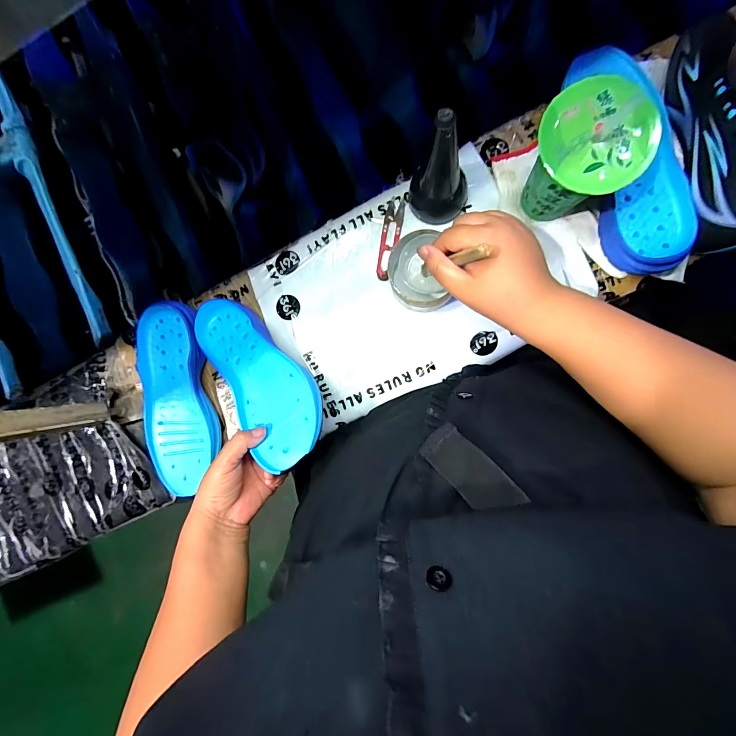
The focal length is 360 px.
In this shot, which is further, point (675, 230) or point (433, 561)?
point (675, 230)

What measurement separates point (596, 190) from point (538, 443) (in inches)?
8.70

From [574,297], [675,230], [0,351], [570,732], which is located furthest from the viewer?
[0,351]

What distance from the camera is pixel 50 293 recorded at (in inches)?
23.83

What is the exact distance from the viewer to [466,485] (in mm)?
246

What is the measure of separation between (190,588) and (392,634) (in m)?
0.270

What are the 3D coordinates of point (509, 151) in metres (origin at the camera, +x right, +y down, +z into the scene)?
(0.172, -0.263, 0.435)

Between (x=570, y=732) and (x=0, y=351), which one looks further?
(x=0, y=351)

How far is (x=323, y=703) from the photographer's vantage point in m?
0.149

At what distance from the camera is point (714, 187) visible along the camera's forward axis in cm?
36.4

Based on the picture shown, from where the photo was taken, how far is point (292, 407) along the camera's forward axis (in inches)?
15.47

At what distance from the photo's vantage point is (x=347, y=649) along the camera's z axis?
16.2 centimetres

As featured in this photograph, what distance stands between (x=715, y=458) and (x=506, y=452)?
0.135 metres

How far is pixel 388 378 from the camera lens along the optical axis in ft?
1.487

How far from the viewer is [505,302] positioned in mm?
309

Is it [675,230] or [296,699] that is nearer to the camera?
[296,699]

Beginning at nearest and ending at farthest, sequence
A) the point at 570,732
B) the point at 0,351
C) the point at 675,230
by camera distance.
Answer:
the point at 570,732
the point at 675,230
the point at 0,351

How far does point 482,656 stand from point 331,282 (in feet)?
1.323

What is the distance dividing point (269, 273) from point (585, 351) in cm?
37.5

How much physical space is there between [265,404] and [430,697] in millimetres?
315

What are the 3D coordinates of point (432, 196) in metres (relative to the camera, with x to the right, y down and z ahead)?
(0.074, -0.197, 0.412)

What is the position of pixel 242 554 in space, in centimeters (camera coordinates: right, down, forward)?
(-13.2, 19.6, 37.6)

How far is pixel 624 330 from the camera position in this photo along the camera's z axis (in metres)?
0.273
